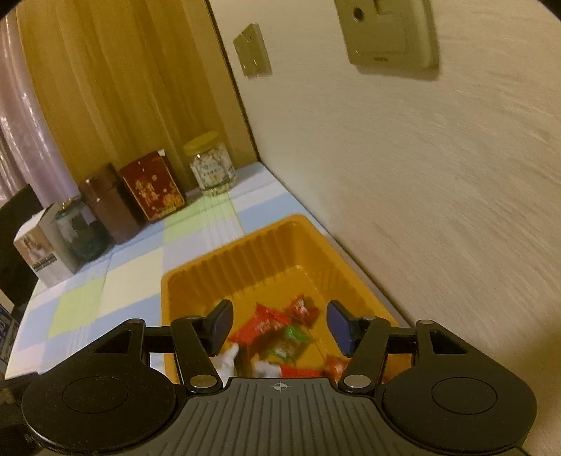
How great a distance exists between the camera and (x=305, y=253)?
0.35m

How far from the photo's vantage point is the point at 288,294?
13.29 inches

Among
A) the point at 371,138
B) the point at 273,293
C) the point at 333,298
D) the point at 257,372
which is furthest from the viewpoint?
the point at 273,293

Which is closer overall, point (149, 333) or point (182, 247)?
point (149, 333)

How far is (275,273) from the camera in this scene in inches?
14.46

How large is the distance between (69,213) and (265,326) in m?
0.58

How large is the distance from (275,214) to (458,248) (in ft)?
1.21

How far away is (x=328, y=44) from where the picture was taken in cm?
17.6

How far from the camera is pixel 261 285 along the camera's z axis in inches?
14.22

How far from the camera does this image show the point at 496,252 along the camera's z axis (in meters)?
0.12

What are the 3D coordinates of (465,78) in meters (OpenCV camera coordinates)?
(0.093, -0.082, 0.087)

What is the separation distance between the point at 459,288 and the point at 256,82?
45.5cm

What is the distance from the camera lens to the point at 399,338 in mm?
80

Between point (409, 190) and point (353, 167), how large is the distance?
8.1 centimetres

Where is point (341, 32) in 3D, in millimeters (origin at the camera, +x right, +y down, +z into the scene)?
(48, -163, 151)

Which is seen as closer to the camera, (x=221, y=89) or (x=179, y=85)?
(x=179, y=85)

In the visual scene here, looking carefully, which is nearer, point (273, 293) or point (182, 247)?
point (273, 293)

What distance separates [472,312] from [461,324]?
0.02 meters

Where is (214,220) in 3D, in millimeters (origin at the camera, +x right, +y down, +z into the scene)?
(-134, -47, 537)

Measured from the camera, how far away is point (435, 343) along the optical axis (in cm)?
7.7

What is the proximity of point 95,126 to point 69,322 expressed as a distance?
18.78 inches

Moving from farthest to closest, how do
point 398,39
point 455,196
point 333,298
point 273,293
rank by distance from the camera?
1. point 273,293
2. point 333,298
3. point 455,196
4. point 398,39

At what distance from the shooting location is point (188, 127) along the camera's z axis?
59.8cm
